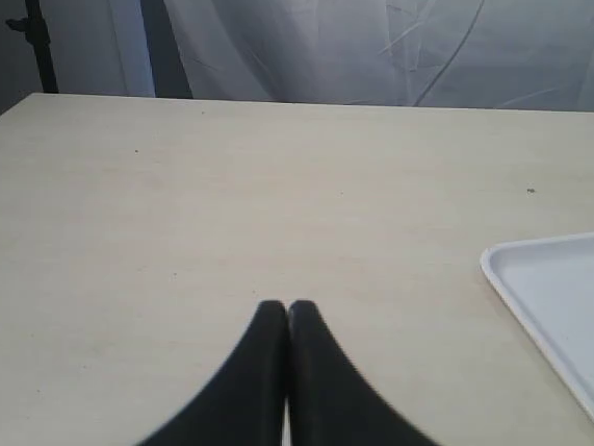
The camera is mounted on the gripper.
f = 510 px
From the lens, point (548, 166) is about 20 inches away.
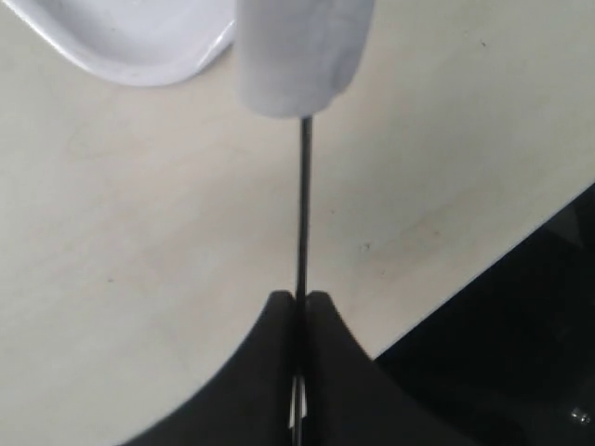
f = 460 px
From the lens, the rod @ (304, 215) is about 7 inches away.
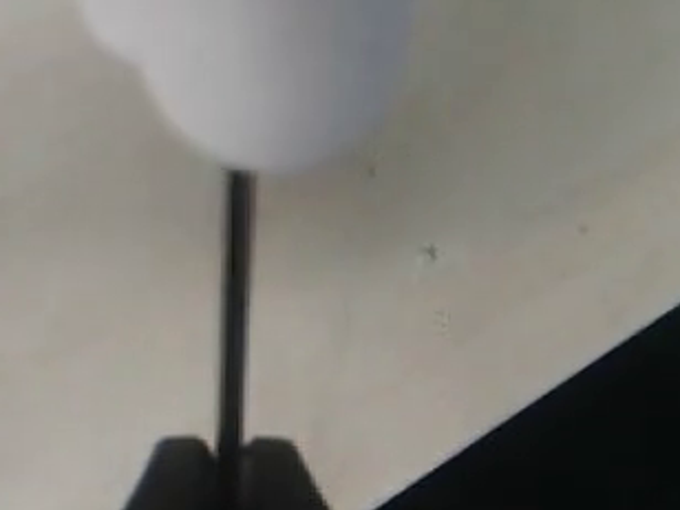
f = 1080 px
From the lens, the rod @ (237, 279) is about 7 inches away.
